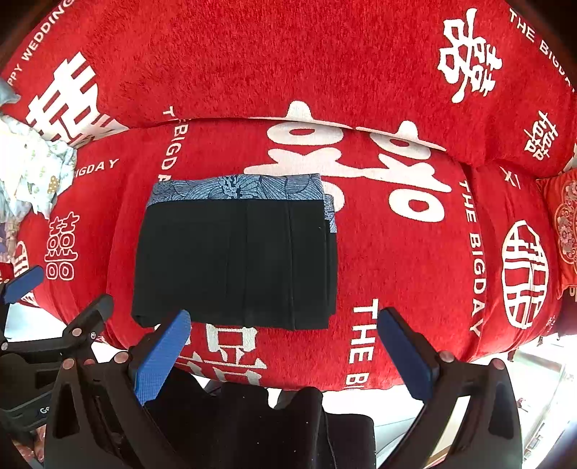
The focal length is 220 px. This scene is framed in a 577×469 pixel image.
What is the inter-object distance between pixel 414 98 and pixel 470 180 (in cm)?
25.6

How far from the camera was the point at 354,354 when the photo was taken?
304 millimetres

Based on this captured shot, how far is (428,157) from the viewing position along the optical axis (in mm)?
356

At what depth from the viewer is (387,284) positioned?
31.1 centimetres

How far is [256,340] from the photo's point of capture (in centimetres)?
31.5

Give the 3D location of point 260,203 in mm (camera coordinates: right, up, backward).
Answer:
(-29, 52, -273)

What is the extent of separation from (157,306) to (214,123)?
350 mm

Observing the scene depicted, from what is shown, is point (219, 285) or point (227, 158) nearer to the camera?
point (219, 285)

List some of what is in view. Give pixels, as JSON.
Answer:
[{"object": "red embroidered cushion", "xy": [563, 231]}]

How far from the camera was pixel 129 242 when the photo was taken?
354mm

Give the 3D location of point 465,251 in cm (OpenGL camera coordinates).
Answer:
(34.2, -1.3, -31.8)

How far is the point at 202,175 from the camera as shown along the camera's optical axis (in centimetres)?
35.9

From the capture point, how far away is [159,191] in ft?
0.930

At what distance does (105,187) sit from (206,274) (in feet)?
1.275

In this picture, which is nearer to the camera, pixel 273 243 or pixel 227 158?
pixel 273 243

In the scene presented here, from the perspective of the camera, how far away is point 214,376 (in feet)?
1.108

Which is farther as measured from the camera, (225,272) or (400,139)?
(400,139)

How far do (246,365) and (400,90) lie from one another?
1.687ft
